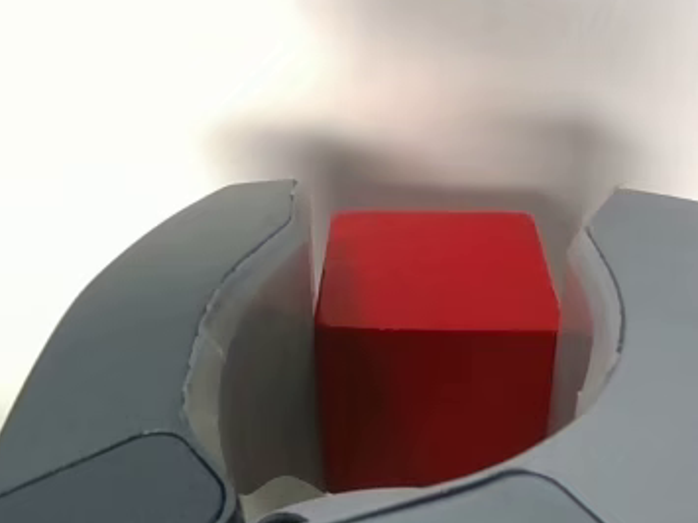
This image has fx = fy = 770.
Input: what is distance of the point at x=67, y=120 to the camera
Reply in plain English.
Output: By my estimate, the point at x=67, y=120 is 0.181 m from the camera.
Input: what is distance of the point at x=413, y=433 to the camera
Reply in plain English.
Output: By my estimate, the point at x=413, y=433 is 0.128 m from the camera.
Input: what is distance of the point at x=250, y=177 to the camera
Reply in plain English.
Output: By my estimate, the point at x=250, y=177 is 0.186 m from the camera.
